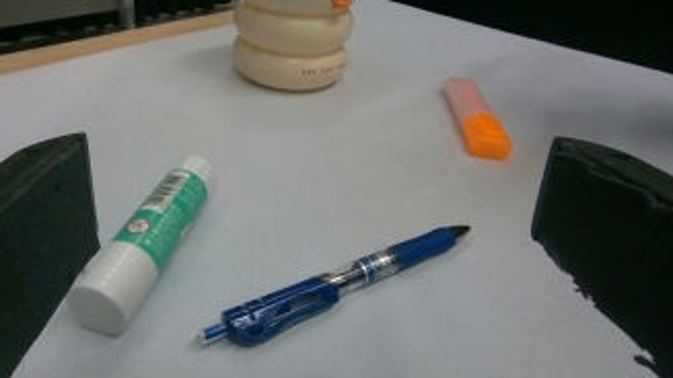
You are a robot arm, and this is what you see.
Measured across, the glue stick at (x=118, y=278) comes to 2.3 centimeters.
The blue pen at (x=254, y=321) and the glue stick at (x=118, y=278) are 5.5 centimeters apart.
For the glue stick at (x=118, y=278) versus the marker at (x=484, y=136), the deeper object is the marker.
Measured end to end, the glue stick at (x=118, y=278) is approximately 9.6 centimeters.
